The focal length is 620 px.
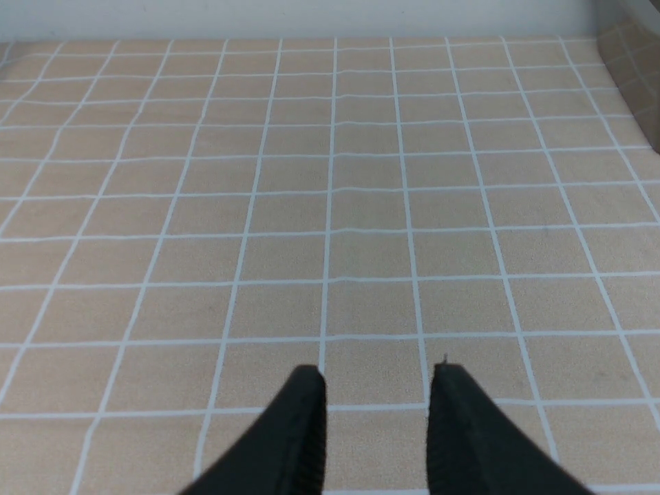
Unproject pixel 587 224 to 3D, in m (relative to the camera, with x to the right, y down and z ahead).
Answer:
(0.148, -0.013, 0.351)

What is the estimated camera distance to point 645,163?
39.0 cm

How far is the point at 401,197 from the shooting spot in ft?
1.234

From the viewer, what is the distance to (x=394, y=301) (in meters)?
0.315

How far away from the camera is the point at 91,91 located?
1.598 ft

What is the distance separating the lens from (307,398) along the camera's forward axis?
99mm

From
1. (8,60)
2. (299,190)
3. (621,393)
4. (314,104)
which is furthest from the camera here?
(8,60)

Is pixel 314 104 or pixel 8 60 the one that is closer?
pixel 314 104

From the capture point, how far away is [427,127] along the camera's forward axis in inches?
17.05

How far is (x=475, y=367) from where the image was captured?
0.926 ft

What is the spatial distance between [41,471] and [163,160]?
8.51 inches

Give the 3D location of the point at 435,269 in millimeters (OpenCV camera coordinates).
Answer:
(57, 12, 330)

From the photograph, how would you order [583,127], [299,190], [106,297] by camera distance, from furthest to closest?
1. [583,127]
2. [299,190]
3. [106,297]

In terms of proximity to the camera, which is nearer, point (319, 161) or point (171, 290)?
point (171, 290)

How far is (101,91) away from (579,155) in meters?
0.352

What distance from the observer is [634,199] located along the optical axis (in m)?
0.365

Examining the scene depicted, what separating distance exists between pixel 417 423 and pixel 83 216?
234 mm

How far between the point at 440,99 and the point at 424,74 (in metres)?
0.040

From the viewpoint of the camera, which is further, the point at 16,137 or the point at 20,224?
the point at 16,137

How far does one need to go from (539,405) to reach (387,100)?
0.268 m

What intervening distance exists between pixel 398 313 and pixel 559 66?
29.6cm

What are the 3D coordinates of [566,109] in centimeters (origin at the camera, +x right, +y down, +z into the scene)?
(17.0, -9.9, 44.2)

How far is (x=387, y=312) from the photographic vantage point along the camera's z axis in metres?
0.309
